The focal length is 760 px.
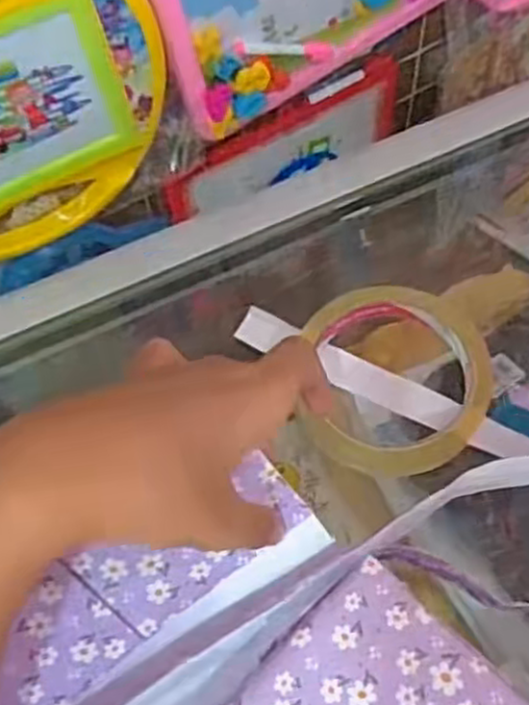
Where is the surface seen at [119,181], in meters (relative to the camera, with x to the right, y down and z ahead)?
(-0.125, -0.147, 0.688)

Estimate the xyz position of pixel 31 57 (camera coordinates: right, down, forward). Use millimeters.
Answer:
(-160, -203, 558)

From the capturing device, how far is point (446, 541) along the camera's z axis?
0.48m

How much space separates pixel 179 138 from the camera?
2.332 feet

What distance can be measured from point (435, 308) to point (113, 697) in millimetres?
224

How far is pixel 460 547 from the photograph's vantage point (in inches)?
18.60

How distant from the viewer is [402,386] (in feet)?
1.18

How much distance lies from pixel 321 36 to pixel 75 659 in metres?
0.60

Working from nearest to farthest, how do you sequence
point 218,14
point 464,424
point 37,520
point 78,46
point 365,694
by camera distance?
point 37,520 → point 365,694 → point 464,424 → point 78,46 → point 218,14

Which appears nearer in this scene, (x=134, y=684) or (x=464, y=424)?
(x=134, y=684)

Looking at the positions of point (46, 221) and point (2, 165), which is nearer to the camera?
point (2, 165)

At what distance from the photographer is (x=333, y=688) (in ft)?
0.86

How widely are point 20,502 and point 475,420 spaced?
0.723 feet

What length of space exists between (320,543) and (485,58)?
2.321 ft

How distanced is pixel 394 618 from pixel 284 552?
0.171 ft

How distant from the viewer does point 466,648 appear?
26.5 centimetres

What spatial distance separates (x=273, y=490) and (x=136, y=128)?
427mm

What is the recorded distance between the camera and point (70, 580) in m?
0.28

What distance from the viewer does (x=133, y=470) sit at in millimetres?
200

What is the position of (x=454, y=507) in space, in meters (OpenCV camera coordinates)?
(0.125, 0.103, 0.485)

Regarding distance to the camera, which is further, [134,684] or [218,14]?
[218,14]

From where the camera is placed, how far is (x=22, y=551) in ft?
0.64

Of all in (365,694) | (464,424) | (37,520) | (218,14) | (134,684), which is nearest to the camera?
(37,520)
